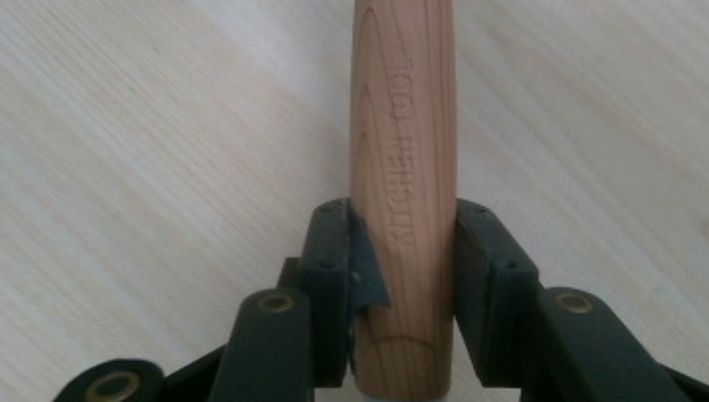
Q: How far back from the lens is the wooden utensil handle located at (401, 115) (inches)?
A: Roughly 3.4 inches.
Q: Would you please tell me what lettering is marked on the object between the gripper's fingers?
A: It is marked with the words "KITCHEN TOOL".
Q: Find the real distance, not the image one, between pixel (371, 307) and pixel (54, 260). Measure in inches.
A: approx 4.2 inches
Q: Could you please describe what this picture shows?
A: A black two-fingered gripper is holding a wooden handle above a pale wood-grain surface.
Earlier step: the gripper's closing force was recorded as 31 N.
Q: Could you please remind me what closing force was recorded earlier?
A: 31 N
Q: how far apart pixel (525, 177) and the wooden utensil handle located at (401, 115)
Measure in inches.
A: Approximately 3.0 inches.
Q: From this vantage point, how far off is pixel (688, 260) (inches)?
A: It's roughly 5.7 inches from the lens.
